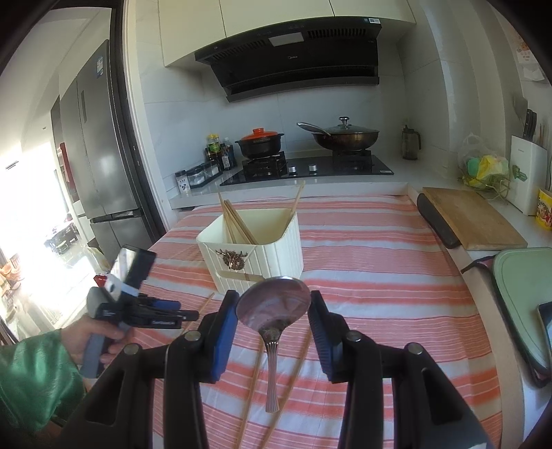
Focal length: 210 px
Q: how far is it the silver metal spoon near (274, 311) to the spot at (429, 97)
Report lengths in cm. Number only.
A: 107.5
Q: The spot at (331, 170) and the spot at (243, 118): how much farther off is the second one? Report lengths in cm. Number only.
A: 34.0
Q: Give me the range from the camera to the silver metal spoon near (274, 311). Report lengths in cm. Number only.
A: 11.4
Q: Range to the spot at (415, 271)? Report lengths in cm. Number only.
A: 34.1
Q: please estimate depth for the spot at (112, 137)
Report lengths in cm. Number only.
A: 74.2
